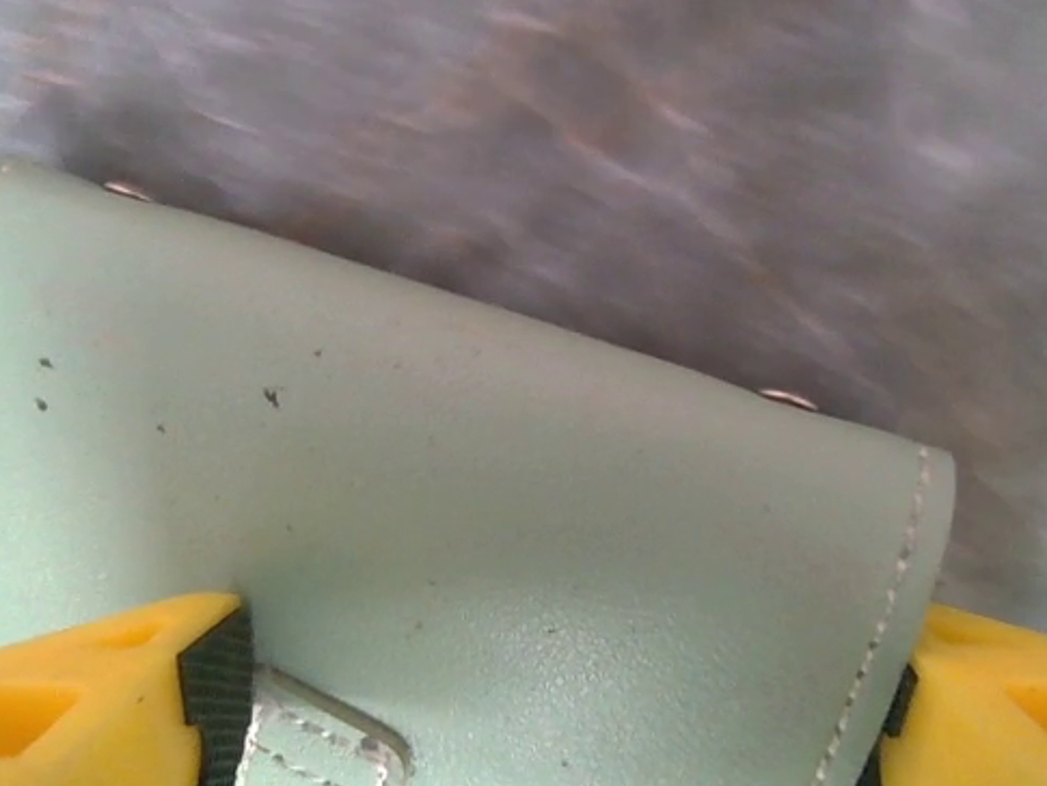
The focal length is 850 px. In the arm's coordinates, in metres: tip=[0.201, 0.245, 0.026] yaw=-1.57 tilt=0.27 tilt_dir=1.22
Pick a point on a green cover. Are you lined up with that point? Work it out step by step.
Green cover: pixel (618, 588)
Where the gripper would land: (540, 627)
Error right in the picture ≈ 0.010 m
Error up in the picture ≈ 0.014 m
Picture right, in the arm's axes = (cos(yaw), sin(yaw)) = (cos(-1.57), sin(-1.57)) = (0.001, -1.000)
Picture up, in the arm's axes = (-sin(yaw), cos(yaw)) = (1.000, 0.001)
Move = error right × picture right + error up × picture up = 0.010 × (0.001, -1.000) + 0.014 × (1.000, 0.001) = (0.014, -0.010) m
Goal = tip + move = (0.201, 0.245) + (0.014, -0.010) = (0.215, 0.235) m
Length of the move = √(0.014² + (-0.010)²) = 0.017 m
Lined up (within 0.02 m)? 0.017 < 0.02, so yes
